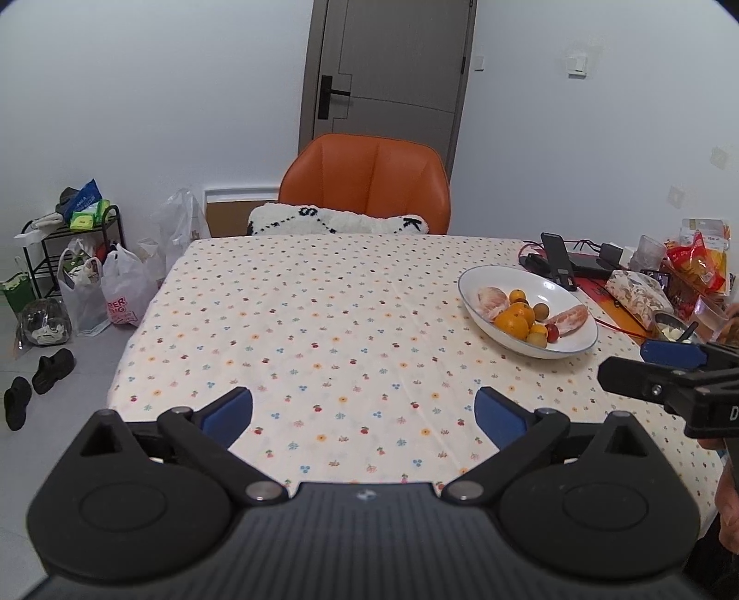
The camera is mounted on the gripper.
Q1. Please determine whether the white fluffy cushion @ (337, 220) is closer to the camera than point (361, 339). True or false?
A1. false

Q2. The table @ (287, 323): less than 19 centimeters from camera? True or false?
A2. false

Q3. Which is at less depth: the orange chair @ (367, 183) or point (496, 121)?
A3. the orange chair @ (367, 183)

Q4. closer one? point (570, 229) / point (618, 295)
A4. point (618, 295)

Q5. Compute the depth of point (277, 100) in camera coordinates. (Unit: centimetres)
A5. about 143.3 centimeters

Q6. Looking at this photo, what's the depth of point (96, 247)? (Unit: centimetres)
A6. about 134.9 centimeters

